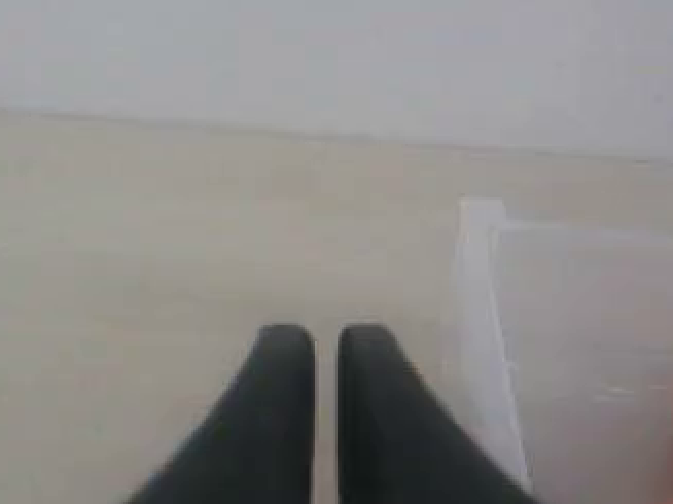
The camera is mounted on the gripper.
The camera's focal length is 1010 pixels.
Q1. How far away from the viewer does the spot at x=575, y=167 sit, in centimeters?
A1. 64.3 cm.

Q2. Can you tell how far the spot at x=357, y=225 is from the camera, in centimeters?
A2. 56.7 cm.

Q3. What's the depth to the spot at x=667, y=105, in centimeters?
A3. 64.9 cm.

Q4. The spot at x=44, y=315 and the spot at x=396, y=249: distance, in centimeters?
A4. 18.4 cm.

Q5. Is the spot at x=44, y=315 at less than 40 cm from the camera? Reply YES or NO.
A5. NO.

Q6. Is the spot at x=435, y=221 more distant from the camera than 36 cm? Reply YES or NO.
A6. YES.

